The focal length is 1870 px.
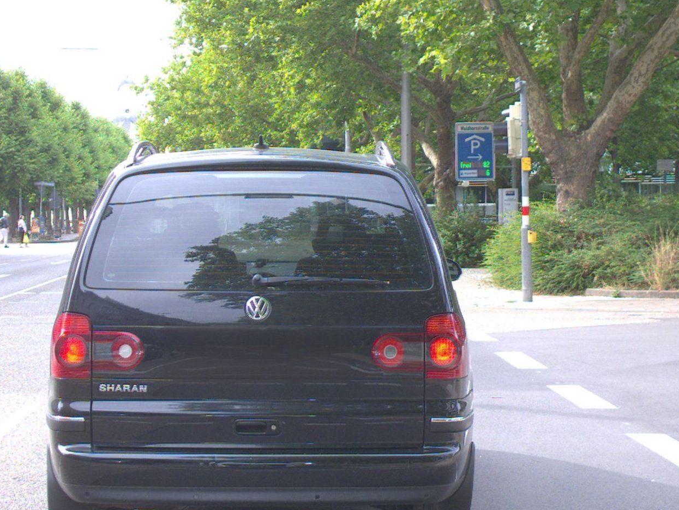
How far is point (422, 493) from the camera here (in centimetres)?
685

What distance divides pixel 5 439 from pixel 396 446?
5340 mm

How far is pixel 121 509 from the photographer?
683cm

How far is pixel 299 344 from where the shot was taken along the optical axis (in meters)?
6.76

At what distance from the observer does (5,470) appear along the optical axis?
10.4 m

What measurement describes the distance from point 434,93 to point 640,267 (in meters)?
25.4

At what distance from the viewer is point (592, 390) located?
1484 centimetres

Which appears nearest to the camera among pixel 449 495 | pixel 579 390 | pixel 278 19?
pixel 449 495

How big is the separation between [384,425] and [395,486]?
9.1 inches

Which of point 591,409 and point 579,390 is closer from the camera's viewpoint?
point 591,409

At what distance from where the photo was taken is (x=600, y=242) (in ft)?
104

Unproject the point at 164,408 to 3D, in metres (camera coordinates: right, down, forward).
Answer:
(-0.65, 0.56, 6.92)

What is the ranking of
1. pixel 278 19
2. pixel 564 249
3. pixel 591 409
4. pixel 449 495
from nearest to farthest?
pixel 449 495 < pixel 591 409 < pixel 564 249 < pixel 278 19

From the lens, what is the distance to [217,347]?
6896 mm

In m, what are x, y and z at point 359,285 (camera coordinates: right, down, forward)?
(0.08, 0.12, 7.54)

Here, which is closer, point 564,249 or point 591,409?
point 591,409

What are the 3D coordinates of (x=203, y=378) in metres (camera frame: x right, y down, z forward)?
(-0.50, 0.45, 6.83)

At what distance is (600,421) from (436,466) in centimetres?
617

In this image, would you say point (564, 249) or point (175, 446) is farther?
point (564, 249)

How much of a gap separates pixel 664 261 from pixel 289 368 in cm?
2345

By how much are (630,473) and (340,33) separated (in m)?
39.9

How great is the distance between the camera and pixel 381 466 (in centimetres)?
685

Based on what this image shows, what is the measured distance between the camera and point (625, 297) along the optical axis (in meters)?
30.0
